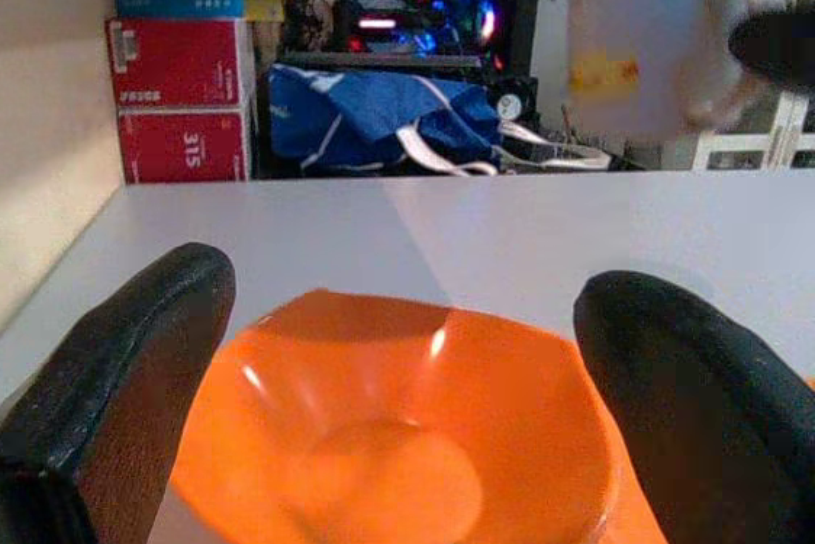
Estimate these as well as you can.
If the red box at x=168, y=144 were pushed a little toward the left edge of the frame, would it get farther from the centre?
Yes
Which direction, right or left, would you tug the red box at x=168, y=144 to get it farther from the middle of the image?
Left
